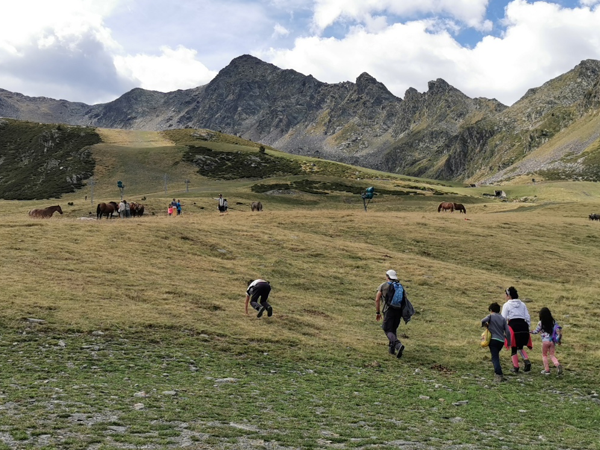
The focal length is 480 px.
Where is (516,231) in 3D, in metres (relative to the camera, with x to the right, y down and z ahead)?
(25.31, 0.80, 55.55)

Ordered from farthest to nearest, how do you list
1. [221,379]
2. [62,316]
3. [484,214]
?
[484,214] > [62,316] > [221,379]

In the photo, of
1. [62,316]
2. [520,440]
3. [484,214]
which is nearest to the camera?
[520,440]

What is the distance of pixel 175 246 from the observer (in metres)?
34.9

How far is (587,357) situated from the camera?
2054cm

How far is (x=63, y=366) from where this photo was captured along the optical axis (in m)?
14.5

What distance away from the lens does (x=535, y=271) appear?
39.0 meters

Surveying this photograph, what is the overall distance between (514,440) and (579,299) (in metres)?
24.8

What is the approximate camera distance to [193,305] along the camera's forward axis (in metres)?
23.0

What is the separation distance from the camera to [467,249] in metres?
44.9

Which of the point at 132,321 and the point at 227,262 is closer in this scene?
the point at 132,321

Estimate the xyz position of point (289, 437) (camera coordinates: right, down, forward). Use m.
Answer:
(-0.22, 4.39, 9.76)

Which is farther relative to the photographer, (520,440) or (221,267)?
(221,267)

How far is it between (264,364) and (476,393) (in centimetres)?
716

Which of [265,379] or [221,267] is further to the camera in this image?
[221,267]

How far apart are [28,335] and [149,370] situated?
5.51 m

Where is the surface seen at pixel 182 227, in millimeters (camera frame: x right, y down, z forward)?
(-9784, 223, 40061)

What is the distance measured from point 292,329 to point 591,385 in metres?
11.8

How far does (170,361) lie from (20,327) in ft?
20.7

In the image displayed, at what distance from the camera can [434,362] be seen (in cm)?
1880

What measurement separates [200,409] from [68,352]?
691 cm

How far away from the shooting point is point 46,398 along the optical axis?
11512 millimetres

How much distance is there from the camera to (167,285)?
25662 mm
